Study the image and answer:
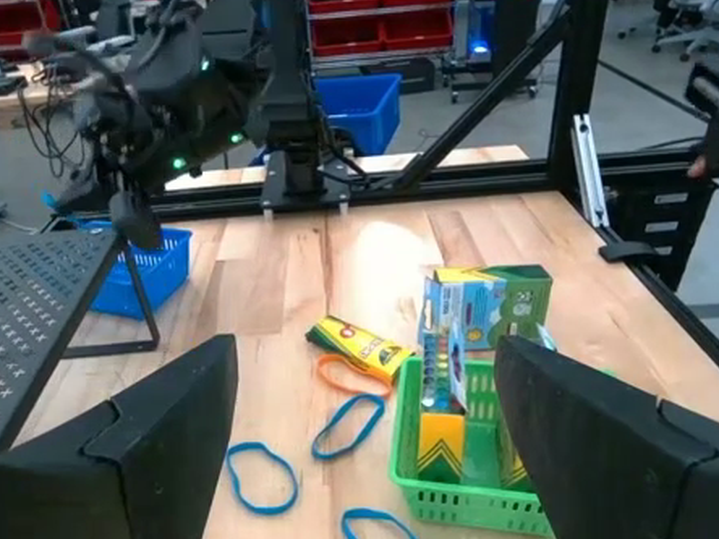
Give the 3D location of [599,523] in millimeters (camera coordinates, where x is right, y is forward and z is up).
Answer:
(34, 77, -36)

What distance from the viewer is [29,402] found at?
0.930 feet

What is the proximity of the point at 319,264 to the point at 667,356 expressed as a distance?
14.33 inches

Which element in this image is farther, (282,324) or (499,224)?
(499,224)

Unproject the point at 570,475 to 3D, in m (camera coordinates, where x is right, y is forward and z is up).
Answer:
(0.033, 0.083, -0.032)

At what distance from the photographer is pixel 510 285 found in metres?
0.459

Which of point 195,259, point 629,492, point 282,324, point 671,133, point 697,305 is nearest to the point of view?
point 629,492

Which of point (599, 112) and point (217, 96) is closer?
point (217, 96)

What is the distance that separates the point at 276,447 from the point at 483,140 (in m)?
2.905

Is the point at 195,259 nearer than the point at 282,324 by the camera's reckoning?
No

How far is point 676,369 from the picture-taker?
464 mm

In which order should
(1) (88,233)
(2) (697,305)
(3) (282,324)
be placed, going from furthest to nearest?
(2) (697,305) → (3) (282,324) → (1) (88,233)

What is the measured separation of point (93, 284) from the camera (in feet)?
1.230

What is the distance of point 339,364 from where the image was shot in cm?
48.5

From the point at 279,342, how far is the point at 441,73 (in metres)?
4.009

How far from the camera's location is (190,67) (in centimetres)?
39.9

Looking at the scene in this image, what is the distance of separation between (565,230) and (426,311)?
0.271m

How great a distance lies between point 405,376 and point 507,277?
0.451ft

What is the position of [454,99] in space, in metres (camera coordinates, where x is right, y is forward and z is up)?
(0.663, 3.773, 1.206)

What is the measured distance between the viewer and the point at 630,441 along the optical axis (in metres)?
0.070

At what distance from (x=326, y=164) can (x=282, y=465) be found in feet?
1.648

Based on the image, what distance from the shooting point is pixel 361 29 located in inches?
165.05

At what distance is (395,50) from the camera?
166.83 inches
